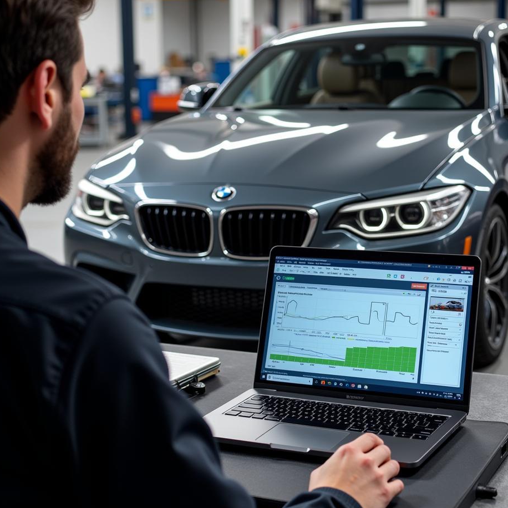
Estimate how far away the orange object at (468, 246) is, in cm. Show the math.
Opposite edges: (469, 235), (466, 254)
Real size ≈ 6.7 cm
Size in pixels = √((469 − 466)² + (254 − 235)²) = 19 px
Focal length ≈ 900 px
Distance = focal length × real size / size in pixels = 900 × 6.7 / 19 = 317.4 cm
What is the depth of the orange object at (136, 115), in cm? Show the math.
Opposite edges: (136, 105), (136, 123)
Real size ≈ 29.4 cm
Size in pixels = 123 − 105 = 18 px
Distance = focal length × real size / size in pixels = 900 × 29.4 / 18 = 1470.0 cm
